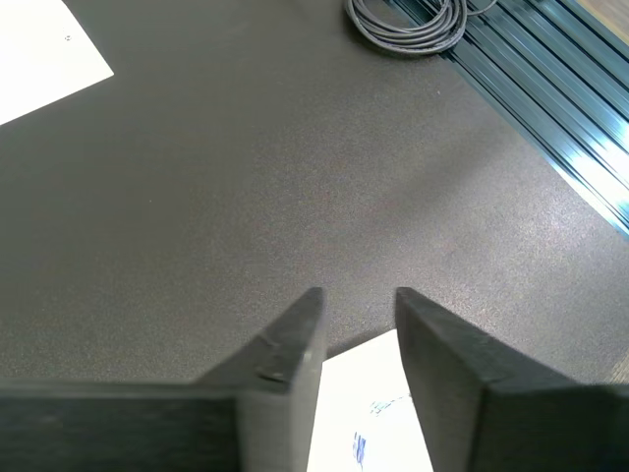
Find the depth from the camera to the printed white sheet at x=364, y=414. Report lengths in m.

0.292 meters.

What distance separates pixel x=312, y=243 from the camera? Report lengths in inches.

15.1 inches.

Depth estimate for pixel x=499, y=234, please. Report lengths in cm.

Maybe 41.1 centimeters.

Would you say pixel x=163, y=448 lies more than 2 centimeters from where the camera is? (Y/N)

Y.

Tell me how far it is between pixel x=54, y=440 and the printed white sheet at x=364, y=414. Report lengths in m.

It comes to 0.288 meters.

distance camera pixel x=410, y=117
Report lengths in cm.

About 45.2 centimeters from the camera.

